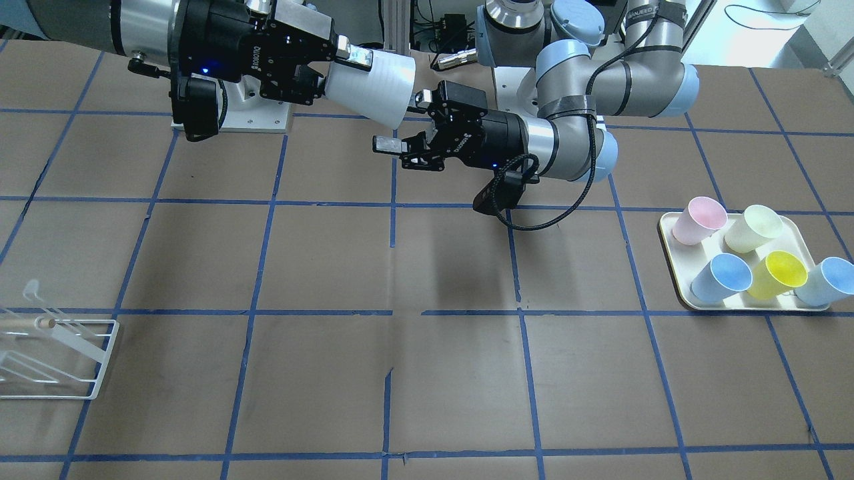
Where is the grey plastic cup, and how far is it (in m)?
(383, 95), 0.492 m
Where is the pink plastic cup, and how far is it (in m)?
(702, 217), 0.938 m
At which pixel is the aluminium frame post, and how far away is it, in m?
(396, 13), 1.090 m
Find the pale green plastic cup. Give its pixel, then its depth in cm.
(758, 225), 92.4 cm
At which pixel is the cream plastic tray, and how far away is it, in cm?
(766, 277), 84.9 cm
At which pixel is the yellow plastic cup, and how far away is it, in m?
(778, 273), 0.882 m
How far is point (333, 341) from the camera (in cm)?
82.1
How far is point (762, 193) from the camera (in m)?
1.033
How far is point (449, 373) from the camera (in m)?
0.801
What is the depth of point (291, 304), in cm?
85.1
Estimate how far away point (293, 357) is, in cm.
80.4
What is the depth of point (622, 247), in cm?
94.3
